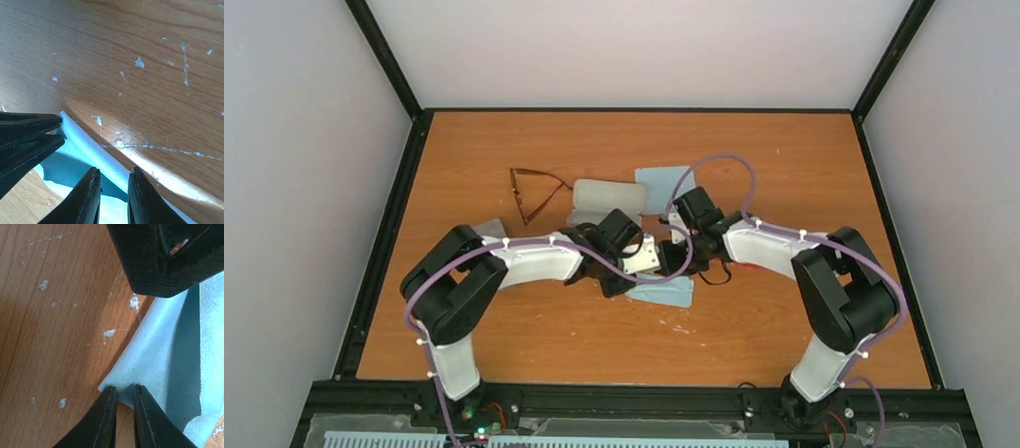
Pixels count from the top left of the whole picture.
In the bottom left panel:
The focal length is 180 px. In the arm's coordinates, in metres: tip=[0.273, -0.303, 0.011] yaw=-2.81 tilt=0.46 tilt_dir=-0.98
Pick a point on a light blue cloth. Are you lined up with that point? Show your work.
Light blue cloth: pixel (165, 359)
Where the gripper would land: (123, 403)
Gap right in the image ≈ 0.022 m
Gap up in the image ≈ 0.023 m
Image right, in the arm's axes = (cos(yaw), sin(yaw)) = (cos(-2.81), sin(-2.81)) = (-0.946, -0.326)
Image up, in the arm's axes = (-sin(yaw), cos(yaw)) = (0.326, -0.946)
Move = gap right · image right + gap up · image up = 0.022 · (-0.946, -0.326) + 0.023 · (0.326, -0.946) = (-0.013, -0.029) m
Target = tip + move = (0.273, -0.303) + (-0.013, -0.029) = (0.260, -0.332) m
Length of the move = √((-0.013)² + (-0.029)²) = 0.032 m
Lined up (within 0.02 m)? 0.032 ≥ 0.02, so no
